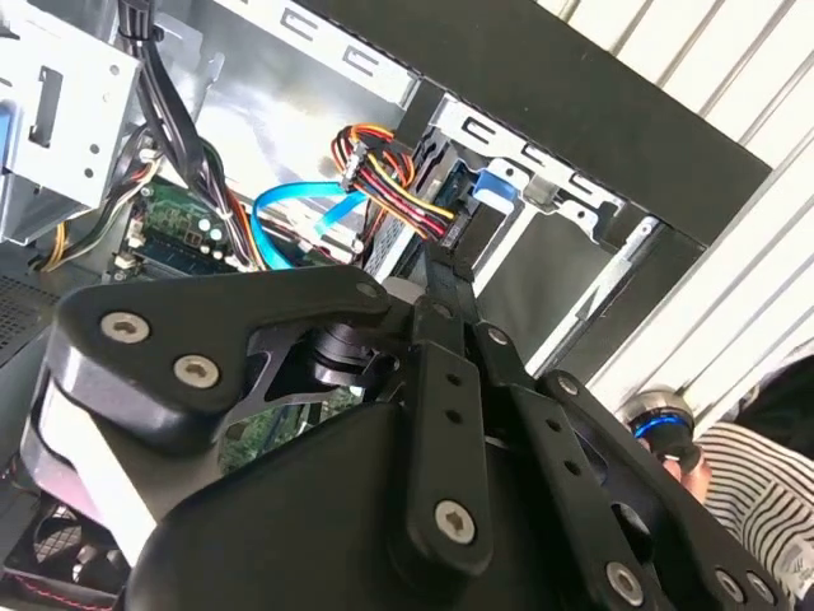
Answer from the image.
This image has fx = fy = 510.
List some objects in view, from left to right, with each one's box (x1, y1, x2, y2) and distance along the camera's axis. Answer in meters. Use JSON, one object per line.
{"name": "black cooling fan", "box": [5, 500, 130, 608], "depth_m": 0.340}
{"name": "black cable bundle", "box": [31, 125, 149, 271], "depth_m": 0.299}
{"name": "black cable bundle", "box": [118, 0, 256, 266], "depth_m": 0.216}
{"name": "green circuit board", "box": [144, 183, 228, 248], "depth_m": 0.346}
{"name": "green circuit board", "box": [219, 388, 361, 474], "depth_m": 0.452}
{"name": "multicolored cable bundle", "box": [331, 123, 454, 243], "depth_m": 0.201}

